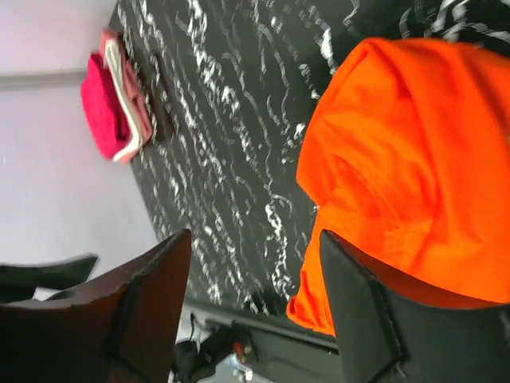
Prompt: How far is the cloth at (404,163) beyond where the jaws currently end, along the gripper axis?
Response: 11.4 centimetres

Prompt: In the left-right direction, how far is the cloth at (404,163) from the fingers?
Response: Right: 13.0 centimetres

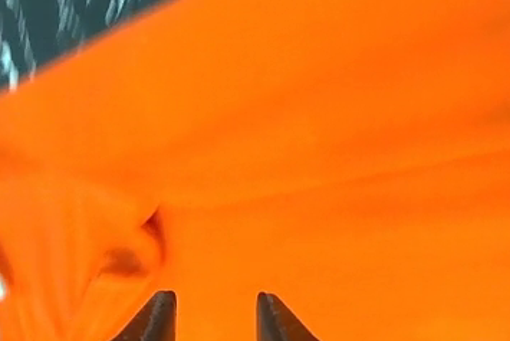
Prompt: How far is the cloth at (398,125) beyond where the jaws currently end, along the gripper axis?
Response: 8.5 centimetres

Prompt: In the left-right direction, how far is the cloth at (398,125) from the fingers?
Response: Right: 6.8 centimetres

